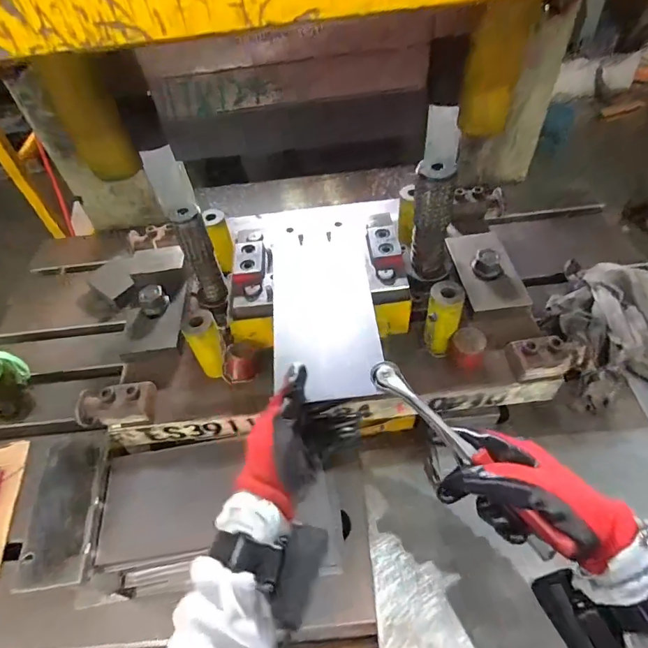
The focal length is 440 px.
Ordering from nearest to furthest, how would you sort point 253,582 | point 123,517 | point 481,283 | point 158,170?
point 253,582 → point 123,517 → point 481,283 → point 158,170

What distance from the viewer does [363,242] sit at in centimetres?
58.9

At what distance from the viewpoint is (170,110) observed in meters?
0.351

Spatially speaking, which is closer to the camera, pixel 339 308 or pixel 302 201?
pixel 339 308

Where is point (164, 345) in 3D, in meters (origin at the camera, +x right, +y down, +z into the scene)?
(-0.214, 0.029, 0.584)

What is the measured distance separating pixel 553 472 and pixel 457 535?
10.28 inches

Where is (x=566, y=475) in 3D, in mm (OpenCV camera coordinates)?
(191, 119, 343)

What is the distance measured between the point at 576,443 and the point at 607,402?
3.32 inches

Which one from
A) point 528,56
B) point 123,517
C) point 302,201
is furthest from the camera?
point 302,201

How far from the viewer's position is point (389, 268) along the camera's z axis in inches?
21.79

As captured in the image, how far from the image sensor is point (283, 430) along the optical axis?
40.2cm

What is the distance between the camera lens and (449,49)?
332 millimetres

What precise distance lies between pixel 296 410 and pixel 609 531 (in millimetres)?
270

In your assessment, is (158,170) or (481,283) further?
(158,170)

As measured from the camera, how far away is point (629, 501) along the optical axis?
585 mm

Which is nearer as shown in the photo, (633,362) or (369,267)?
(369,267)

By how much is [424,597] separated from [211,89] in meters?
0.577

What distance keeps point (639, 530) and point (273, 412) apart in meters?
0.301

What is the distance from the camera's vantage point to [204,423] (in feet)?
1.825

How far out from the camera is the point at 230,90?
1.119 feet

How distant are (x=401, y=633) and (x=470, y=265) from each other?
1.560ft

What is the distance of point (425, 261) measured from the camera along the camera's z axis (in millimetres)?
600

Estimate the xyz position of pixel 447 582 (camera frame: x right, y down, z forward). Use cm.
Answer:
(14.9, 31.2, 52.6)
